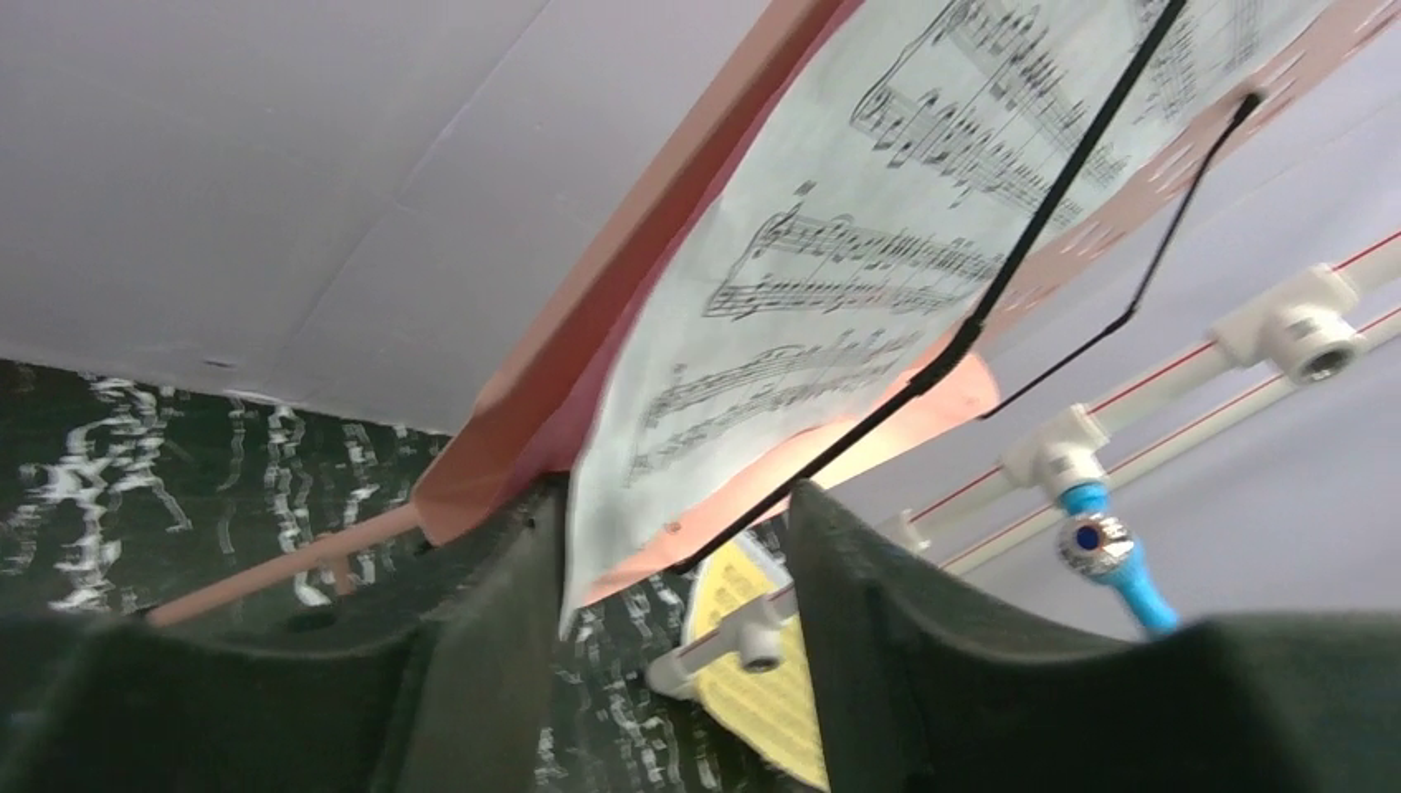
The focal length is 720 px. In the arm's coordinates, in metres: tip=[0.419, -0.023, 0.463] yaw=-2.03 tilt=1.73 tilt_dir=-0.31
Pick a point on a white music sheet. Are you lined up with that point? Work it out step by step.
White music sheet: at (843, 248)
Going straight down, the gripper lands at: (611, 538)
Offset right in the image ≈ -0.003 m
Offset up in the image ≈ 0.028 m
Image right, in the arm's axes = (cos(yaw), sin(yaw)) = (cos(-2.03), sin(-2.03)) = (-0.443, -0.896)
Image up, in the arm's axes = (-sin(yaw), cos(yaw)) = (0.896, -0.443)
Move = offset right × image right + offset up × image up = -0.003 × (-0.443, -0.896) + 0.028 × (0.896, -0.443) = (0.026, -0.010) m
Goal = tip + move = (0.419, -0.023) + (0.026, -0.010) = (0.445, -0.033) m
Length of the move = √(0.026² + (-0.010)²) = 0.028 m
Lined up (within 0.02 m)? 0.028 ≥ 0.02, so no
